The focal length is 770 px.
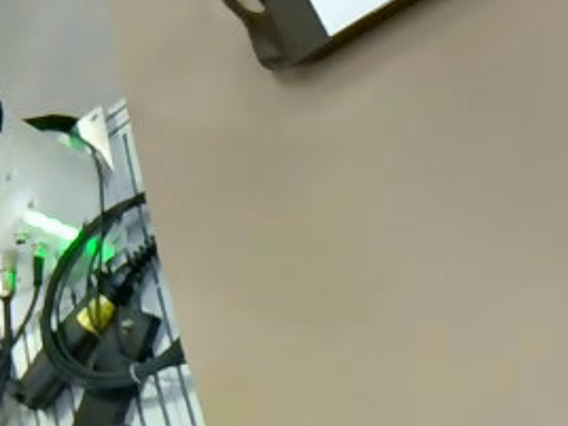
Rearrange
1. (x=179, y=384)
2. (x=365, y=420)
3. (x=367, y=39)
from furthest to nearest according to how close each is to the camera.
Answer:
(x=179, y=384) → (x=367, y=39) → (x=365, y=420)

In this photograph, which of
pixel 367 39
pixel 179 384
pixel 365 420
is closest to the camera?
pixel 365 420

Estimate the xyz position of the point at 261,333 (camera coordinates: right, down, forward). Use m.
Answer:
(-0.017, 0.086, 0.544)

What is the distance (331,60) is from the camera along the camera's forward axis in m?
0.624

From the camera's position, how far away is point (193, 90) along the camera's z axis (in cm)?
70.3

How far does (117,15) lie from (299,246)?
1.388 ft

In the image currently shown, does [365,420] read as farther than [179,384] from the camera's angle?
No

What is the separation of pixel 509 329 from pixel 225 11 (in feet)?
1.426

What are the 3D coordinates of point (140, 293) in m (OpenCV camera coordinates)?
(-0.160, 0.086, 0.837)

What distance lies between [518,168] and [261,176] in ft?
0.685

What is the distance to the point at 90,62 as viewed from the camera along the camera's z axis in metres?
2.499

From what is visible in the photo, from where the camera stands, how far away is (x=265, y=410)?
0.515m

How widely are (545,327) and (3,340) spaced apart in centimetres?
65.8

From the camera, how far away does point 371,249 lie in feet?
1.722

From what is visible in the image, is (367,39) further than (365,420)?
Yes

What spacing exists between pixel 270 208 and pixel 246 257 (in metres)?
0.042

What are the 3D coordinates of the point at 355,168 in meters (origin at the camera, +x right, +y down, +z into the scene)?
(0.051, -0.033, 0.562)

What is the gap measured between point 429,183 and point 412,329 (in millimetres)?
105

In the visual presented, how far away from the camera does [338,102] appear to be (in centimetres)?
60.1

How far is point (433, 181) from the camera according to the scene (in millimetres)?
522

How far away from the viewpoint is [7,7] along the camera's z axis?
308.2cm

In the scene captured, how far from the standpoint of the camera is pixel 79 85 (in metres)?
2.464
